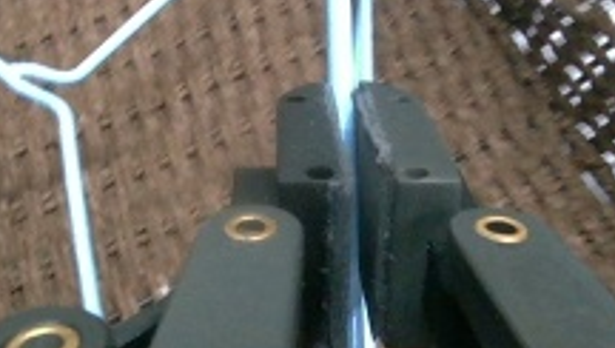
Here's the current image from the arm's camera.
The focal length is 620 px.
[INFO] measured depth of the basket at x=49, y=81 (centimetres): 24.5
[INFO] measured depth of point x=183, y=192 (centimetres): 22.8
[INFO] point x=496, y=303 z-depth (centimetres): 6.6
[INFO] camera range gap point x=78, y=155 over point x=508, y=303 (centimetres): 16.6
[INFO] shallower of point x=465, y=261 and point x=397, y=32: point x=465, y=261
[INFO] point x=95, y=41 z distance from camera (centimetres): 25.7
